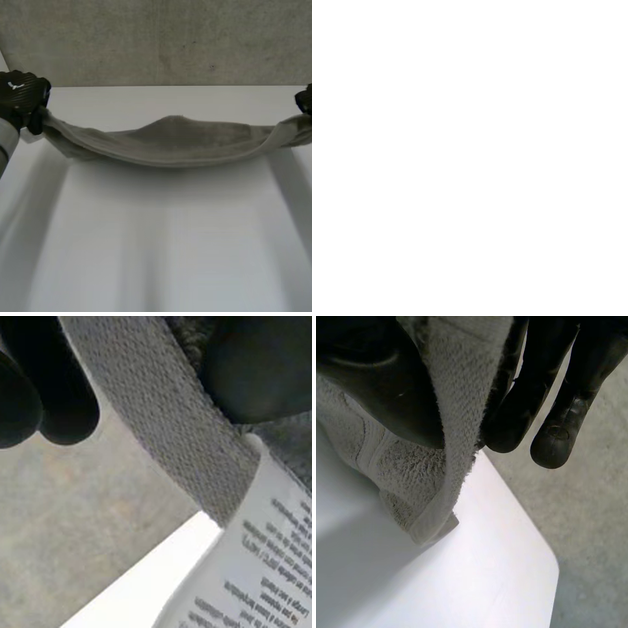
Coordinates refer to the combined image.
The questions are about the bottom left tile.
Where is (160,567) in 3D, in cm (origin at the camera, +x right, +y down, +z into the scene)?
(0.5, 10.7, 61.6)

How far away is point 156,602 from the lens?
552 mm

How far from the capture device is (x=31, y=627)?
66.4 cm

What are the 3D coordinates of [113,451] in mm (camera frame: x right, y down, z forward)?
(-51, -25, 643)

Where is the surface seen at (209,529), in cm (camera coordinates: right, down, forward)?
(6.0, 6.3, 61.2)

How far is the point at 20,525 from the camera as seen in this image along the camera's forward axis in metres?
0.64

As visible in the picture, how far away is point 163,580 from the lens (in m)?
0.58

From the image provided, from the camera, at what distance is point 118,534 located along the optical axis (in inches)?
26.12

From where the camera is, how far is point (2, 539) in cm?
63.7

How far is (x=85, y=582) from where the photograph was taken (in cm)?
66.7

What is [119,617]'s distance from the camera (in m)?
0.58

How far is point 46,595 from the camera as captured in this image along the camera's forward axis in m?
0.66
